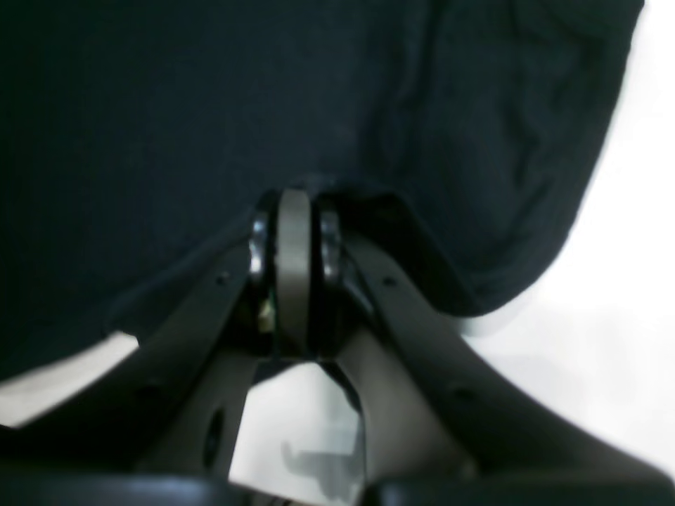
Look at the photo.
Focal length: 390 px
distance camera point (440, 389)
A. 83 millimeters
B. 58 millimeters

B.

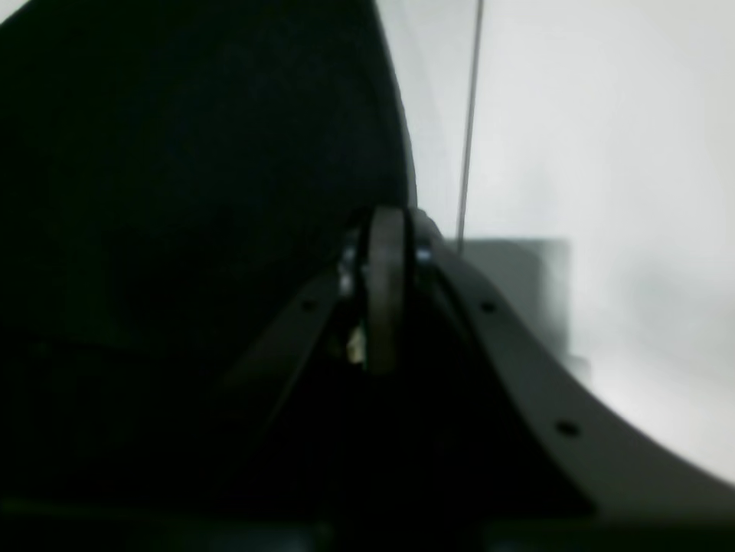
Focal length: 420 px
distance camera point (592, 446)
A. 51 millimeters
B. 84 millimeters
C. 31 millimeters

A.

